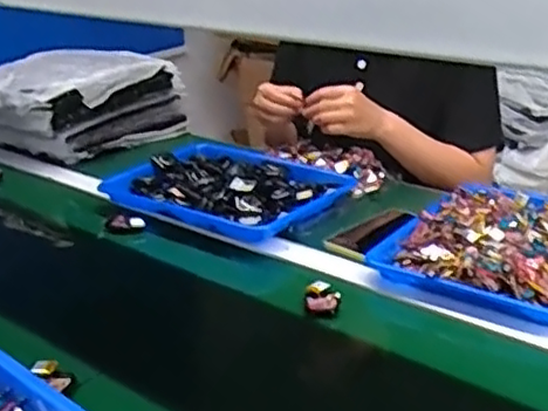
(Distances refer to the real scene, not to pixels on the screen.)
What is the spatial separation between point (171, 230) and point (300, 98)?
12.11 inches

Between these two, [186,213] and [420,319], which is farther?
[186,213]

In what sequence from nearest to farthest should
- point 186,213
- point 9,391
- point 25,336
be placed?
point 9,391 < point 186,213 < point 25,336

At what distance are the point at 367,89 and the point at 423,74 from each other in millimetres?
94

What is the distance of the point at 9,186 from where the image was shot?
4.048 ft

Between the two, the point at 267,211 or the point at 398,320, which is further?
the point at 267,211

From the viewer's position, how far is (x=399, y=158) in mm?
1134

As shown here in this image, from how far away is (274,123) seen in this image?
1.194m

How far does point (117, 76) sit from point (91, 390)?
27.40 inches

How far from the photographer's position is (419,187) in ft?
3.763

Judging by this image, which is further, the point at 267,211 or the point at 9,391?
the point at 267,211

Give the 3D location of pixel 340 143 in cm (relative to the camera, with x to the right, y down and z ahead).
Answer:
(10.1, -9.4, 112.2)

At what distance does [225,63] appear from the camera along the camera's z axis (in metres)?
2.464

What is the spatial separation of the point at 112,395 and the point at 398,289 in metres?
0.335

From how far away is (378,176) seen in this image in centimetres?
109.2

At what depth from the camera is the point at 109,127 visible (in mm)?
1288

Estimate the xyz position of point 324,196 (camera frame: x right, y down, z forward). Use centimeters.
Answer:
(7.1, -1.3, 102.2)

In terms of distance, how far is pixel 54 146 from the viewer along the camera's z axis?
48.32 inches

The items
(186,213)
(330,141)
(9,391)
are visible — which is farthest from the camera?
(330,141)

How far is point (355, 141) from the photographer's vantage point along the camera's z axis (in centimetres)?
112.1

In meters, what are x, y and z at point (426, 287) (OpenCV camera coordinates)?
(0.169, 0.091, 0.801)

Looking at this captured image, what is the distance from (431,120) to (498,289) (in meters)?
0.514

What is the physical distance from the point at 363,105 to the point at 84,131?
47.7cm
